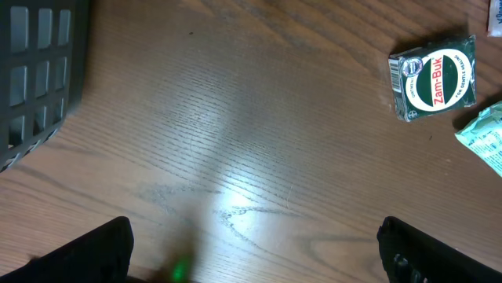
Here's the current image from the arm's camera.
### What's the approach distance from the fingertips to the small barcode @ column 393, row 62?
Approximately 0.173 m.

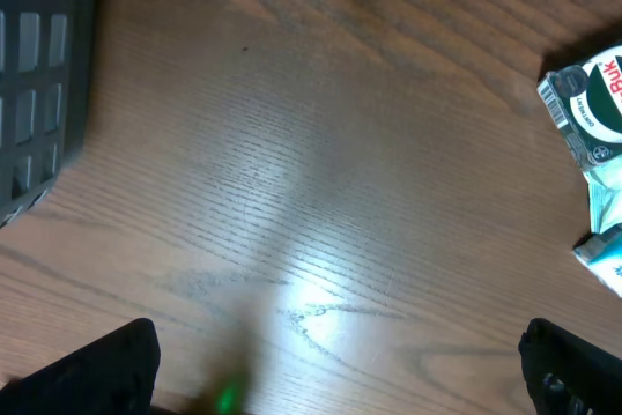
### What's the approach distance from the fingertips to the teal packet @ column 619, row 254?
Approximately 0.147 m.

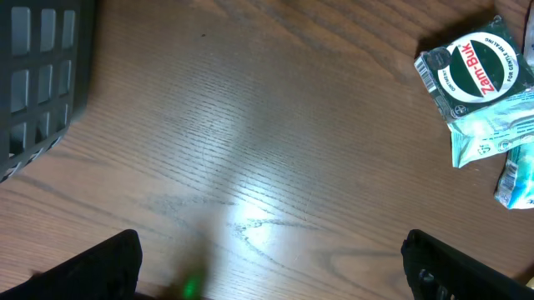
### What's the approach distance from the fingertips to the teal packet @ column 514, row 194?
Approximately 0.148 m.

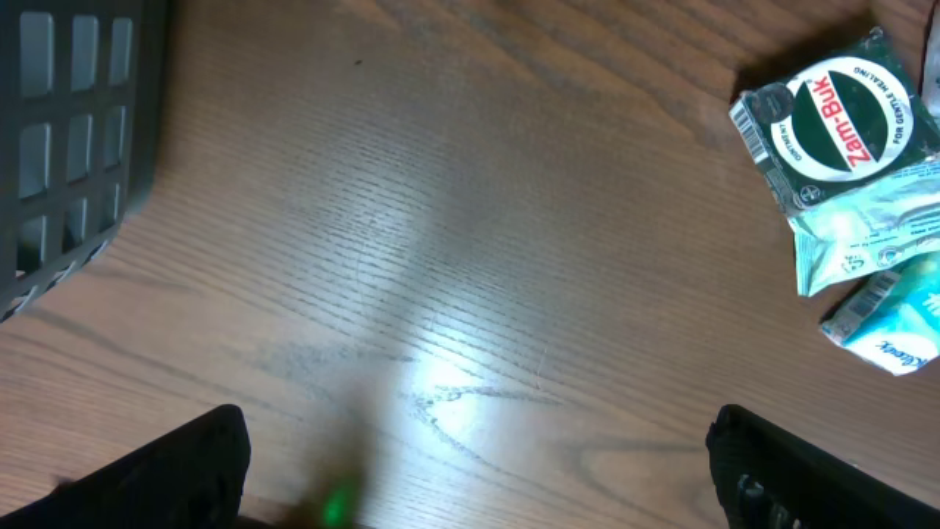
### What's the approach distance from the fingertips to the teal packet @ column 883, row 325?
Approximately 0.147 m.

